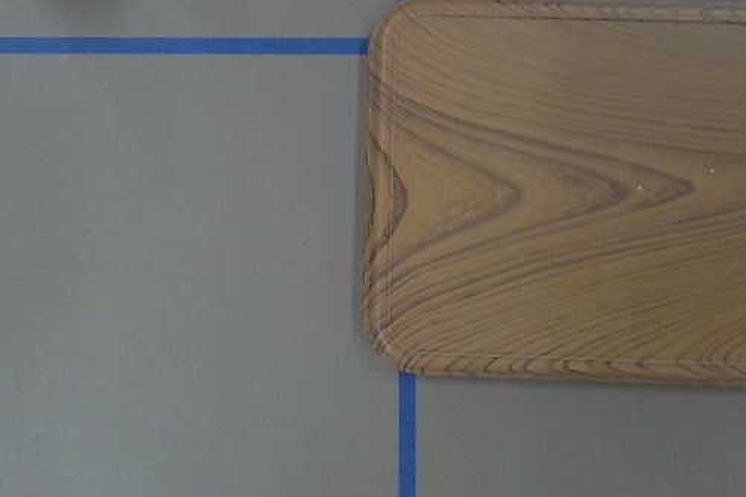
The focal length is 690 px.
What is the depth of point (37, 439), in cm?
40.3
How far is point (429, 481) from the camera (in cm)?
39.4
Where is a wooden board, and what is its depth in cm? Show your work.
Position in the image: (566, 191)
Opposite edges: (565, 378), (578, 3)
Size in the image = √((578 − 565)² + (378 − 3)²) = 375 px
Actual size ≈ 21.3 cm
Distance = focal length × actual size ÷ size in the image = 690 × 21.3 ÷ 375 = 39.2 cm
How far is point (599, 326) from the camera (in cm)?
38.7
